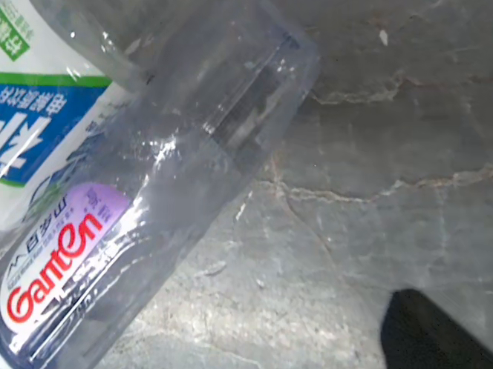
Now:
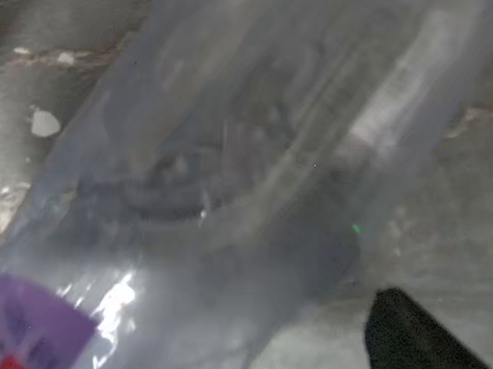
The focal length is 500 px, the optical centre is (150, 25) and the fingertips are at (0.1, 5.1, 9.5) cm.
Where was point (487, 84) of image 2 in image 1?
[408, 168]
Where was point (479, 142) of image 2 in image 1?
[401, 200]
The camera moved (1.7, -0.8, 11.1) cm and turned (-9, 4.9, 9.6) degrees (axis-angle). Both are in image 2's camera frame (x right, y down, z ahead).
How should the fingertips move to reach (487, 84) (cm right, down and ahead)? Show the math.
In image 1: (408, 168)
Lens distortion: small
Without the rotation = (408, 168) rotated by (9, -4.9, -9.6) degrees = (363, 44)
Disparity in x = 363 - 487 = -124 px
Pixels from centre = 363 - 150 = 213 px
Depth = (focal length * move right - pixels from centre * move ahead) / disparity = (500 * 1.7 - 213 * 11.1) / (-124) = (850 - 2364.3) / (-124) = -1514.3 / (-124) = 12.2 cm
Right of the camera = (x - centre x) * depth / focal length = (487 - 150) * 12.2 / 500 = 8.2 cm
Down from the camera = (y - centre y) * depth / focal length = (84 - 25) * 12.2 / 500 = 1.4 cm
Offset = (right, down, depth) - fingertips = (8.2, 1.4, 12.2) - (0.1, 5.1, 9.5) = (8.1, -3.7, 2.7) cm
Between the fingers? no
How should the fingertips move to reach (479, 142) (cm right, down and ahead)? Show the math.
In image 1: (401, 200)
Lens distortion: small
Without the rotation = (401, 200) rotated by (9, -4.9, -9.6) degrees = (359, 74)
Disparity in x = 359 - 479 = -120 px
Pixels from centre = 359 - 150 = 209 px
Depth = (focal length * move right - pixels from centre * move ahead) / disparity = (500 * 1.7 - 209 * 11.1) / (-120) = (850 - 2319.9) / (-120) = -1469.9 / (-120) = 12.2 cm
Right of the camera ~ 8.1 cm
Down from the camera ~ 2.7 cm
Offset = (right, down, depth) - fingertips = (8.1, 2.7, 12.2) - (0.1, 5.1, 9.5) = (8.0, -2.4, 2.7) cm
Between the fingers? no
